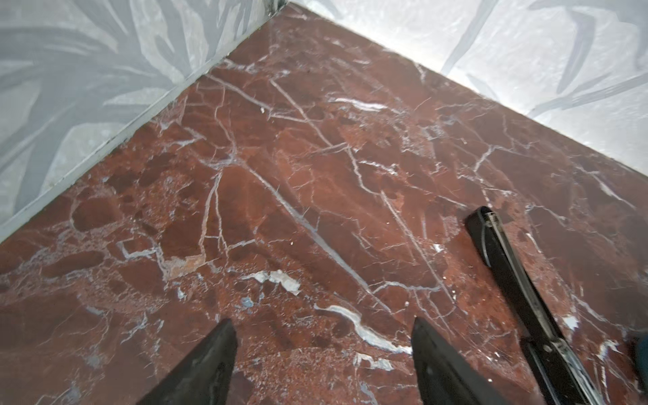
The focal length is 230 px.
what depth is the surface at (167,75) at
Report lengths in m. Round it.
Depth: 0.34 meters.

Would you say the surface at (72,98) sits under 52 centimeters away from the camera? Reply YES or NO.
YES.

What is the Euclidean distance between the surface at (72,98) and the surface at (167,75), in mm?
Around 126 millimeters.

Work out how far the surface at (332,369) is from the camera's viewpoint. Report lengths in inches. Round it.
About 8 inches.

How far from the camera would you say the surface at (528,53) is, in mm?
The surface at (528,53) sits about 421 millimeters away.

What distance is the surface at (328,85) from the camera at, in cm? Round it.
The depth is 37 centimeters.

